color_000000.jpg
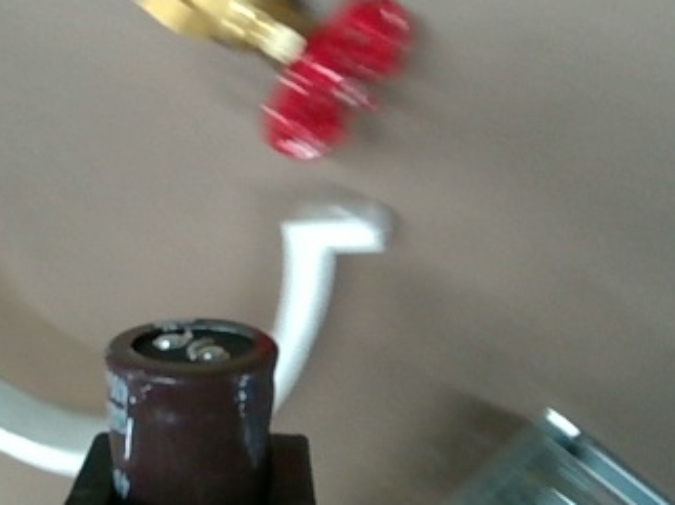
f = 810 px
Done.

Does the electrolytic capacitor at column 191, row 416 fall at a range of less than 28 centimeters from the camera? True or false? True.
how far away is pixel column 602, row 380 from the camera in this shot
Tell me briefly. Looks like 27.2 centimeters.
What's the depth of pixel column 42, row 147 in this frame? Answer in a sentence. It's about 26.7 centimeters away.
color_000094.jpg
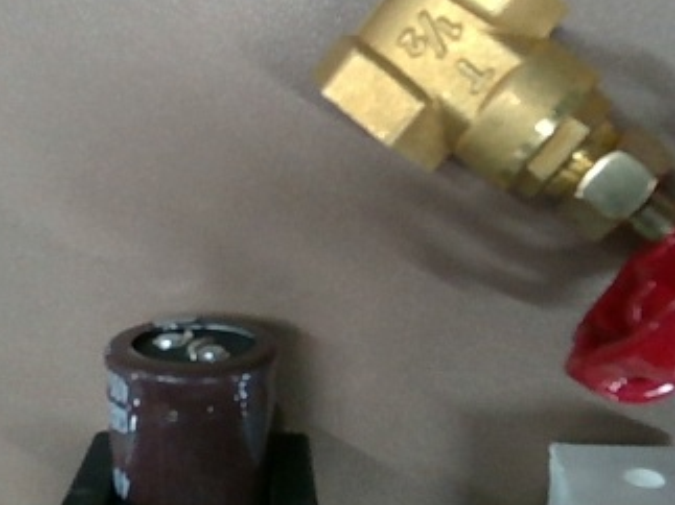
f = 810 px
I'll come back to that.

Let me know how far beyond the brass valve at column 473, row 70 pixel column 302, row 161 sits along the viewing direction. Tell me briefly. Looks like 2.7 centimeters.
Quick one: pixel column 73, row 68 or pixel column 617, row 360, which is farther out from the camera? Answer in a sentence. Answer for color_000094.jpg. Pixel column 73, row 68, it's more distant.
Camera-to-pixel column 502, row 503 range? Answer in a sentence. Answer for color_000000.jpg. It's about 27.0 centimeters away.
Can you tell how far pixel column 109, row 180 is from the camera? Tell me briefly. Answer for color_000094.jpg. Somewhere near 15.2 centimeters.
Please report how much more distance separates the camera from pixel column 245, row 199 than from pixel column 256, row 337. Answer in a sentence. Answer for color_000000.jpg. I'd say 12.1 centimeters.
